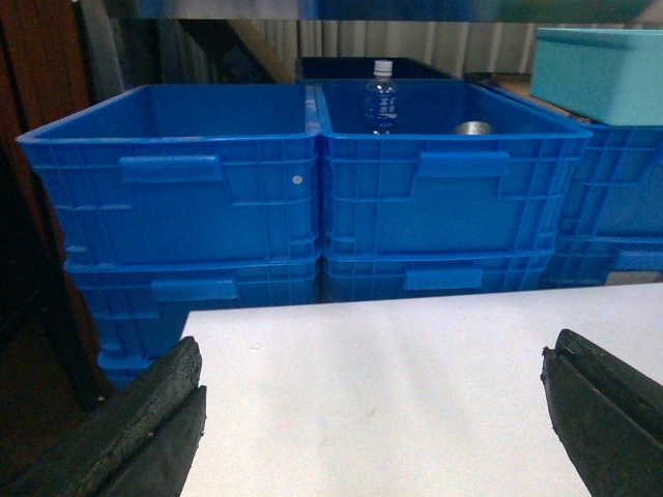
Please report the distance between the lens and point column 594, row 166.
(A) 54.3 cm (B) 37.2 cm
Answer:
(A)
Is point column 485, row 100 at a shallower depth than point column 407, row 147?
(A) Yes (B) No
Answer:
(B)
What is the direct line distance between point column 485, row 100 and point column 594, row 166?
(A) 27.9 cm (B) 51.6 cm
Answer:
(A)
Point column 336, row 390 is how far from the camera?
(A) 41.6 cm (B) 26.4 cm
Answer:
(A)
